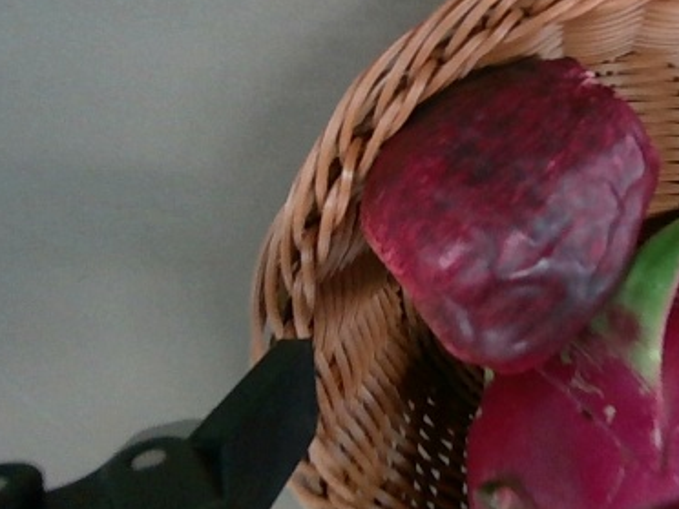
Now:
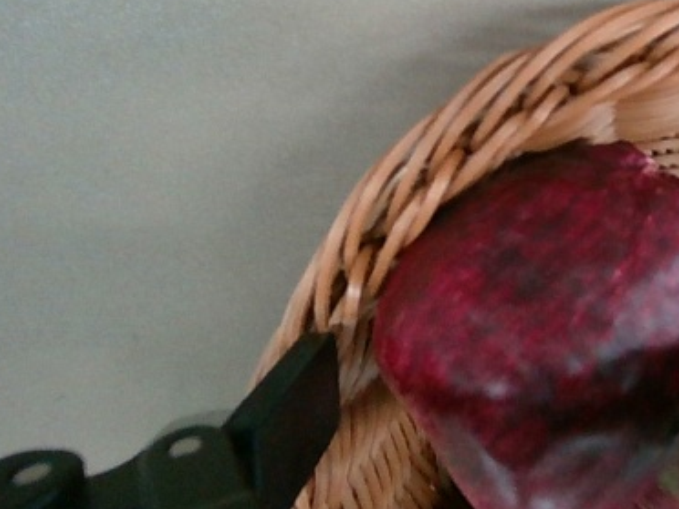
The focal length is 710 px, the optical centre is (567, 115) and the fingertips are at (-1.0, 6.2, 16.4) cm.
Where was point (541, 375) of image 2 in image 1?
[488, 239]
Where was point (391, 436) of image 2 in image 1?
[372, 308]
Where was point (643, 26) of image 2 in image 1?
out of view
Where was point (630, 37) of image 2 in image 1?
out of view
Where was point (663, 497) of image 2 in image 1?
[593, 337]
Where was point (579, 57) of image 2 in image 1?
out of view
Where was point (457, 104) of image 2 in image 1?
[432, 22]
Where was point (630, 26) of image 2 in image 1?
out of view
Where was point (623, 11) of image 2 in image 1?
out of view
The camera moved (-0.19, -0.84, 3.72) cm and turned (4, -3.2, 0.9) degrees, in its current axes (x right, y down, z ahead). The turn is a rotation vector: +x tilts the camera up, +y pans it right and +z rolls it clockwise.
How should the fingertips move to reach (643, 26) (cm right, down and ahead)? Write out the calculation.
Same point in image 1: out of view, so can't triangulate
Estimated depth ≈ 15.3 cm
Right of the camera = (x - centre x) · depth / focal length = (643 - 567) · 15.3 / 710 = 1.6 cm
Down from the camera = (y - centre y) · depth / focal length = (26 - 115) · 15.3 / 710 = -1.9 cm
Offset = (right, down, depth) - fingertips = (1.6, -1.9, 15.3) - (-1.0, 6.2, 16.4) = (2.6, -8.1, -1.1) cm
If I closed now, would that point be between the fingertips? no
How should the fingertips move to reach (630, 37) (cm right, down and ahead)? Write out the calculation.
Same point in image 1: out of view, so can't triangulate
Estimated depth ≈ 15.2 cm
Right of the camera = (x - centre x) · depth / focal length = (630 - 567) · 15.2 / 710 = 1.3 cm
Down from the camera = (y - centre y) · depth / focal length = (37 - 115) · 15.2 / 710 = -1.7 cm
Offset = (right, down, depth) - fingertips = (1.3, -1.7, 15.2) - (-1.0, 6.2, 16.4) = (2.3, -7.9, -1.2) cm
If I closed now, would that point be between the fingertips? no
